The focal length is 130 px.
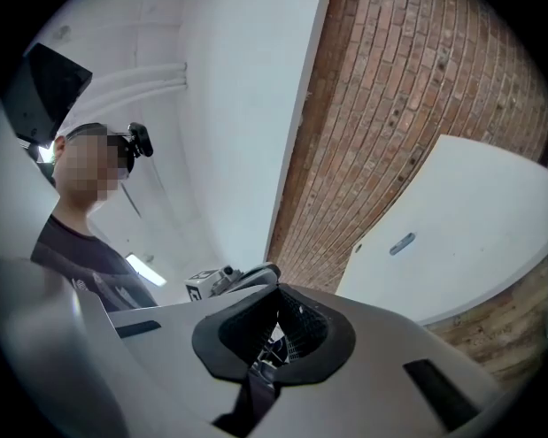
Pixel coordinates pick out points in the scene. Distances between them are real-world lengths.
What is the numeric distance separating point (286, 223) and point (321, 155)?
0.675 metres

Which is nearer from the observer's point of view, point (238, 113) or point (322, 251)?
point (238, 113)

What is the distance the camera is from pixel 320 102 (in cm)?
54.9

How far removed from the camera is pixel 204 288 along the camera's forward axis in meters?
0.206

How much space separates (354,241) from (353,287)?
477 mm

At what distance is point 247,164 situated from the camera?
947 millimetres

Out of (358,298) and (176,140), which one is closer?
(358,298)

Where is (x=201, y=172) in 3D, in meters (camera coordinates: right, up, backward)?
(-0.898, 0.582, -1.492)

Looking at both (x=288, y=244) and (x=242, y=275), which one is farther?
(x=288, y=244)

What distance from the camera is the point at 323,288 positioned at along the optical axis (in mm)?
1397

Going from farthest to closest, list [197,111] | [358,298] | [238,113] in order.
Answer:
[197,111] → [238,113] → [358,298]

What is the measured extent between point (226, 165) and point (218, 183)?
32.0cm

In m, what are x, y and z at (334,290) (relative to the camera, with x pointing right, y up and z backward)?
(0.663, -0.791, -1.300)

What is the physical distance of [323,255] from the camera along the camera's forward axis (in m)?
1.131

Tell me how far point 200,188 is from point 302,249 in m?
1.601

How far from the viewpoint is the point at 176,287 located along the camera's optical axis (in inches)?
115.98

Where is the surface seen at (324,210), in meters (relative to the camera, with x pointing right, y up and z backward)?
(0.351, 0.062, -0.897)

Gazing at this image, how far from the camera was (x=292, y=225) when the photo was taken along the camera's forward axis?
3.878 feet

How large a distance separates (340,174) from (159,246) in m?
2.955

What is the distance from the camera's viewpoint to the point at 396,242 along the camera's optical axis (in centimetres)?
36.2

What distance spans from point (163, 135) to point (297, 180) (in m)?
1.724

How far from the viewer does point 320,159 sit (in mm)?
731

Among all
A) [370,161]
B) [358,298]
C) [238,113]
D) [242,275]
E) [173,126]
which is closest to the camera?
[242,275]
